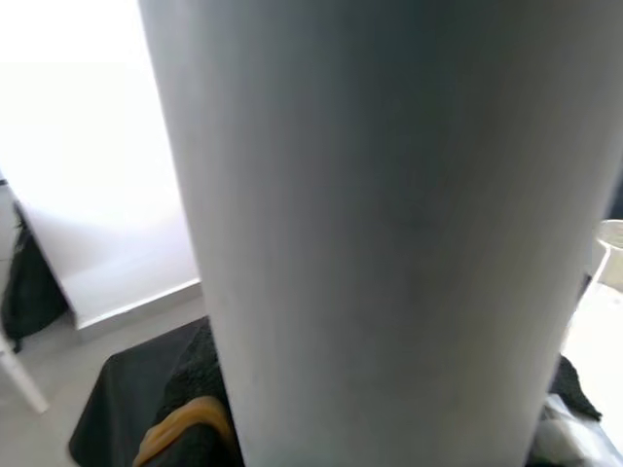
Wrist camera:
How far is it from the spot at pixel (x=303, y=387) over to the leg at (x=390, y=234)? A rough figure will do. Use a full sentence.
The Euclidean distance from the spot at pixel (x=303, y=387) to the leg at (x=390, y=234) measures 3 centimetres.
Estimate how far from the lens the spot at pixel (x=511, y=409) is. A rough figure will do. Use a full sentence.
Relative to the camera, the spot at pixel (x=511, y=409) sits at a depth of 7 centimetres.
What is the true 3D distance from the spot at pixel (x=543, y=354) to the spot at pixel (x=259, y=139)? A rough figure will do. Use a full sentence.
The spot at pixel (x=543, y=354) and the spot at pixel (x=259, y=139) sit about 6 centimetres from each other.
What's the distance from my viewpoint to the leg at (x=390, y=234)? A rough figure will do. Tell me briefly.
The leg at (x=390, y=234) sits 5 centimetres from the camera.
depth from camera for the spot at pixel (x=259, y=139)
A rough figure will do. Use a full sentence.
From the lens, the spot at pixel (x=259, y=139) is about 5 centimetres away.
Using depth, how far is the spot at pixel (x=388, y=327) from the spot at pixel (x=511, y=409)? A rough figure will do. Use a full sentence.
The real-world distance between the spot at pixel (x=388, y=327) and the spot at pixel (x=511, y=409) is approximately 3 centimetres.
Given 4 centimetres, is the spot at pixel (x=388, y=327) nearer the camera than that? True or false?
false
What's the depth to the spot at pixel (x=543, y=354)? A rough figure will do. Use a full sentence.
From where the picture was taken, the spot at pixel (x=543, y=354) is about 6 centimetres away.
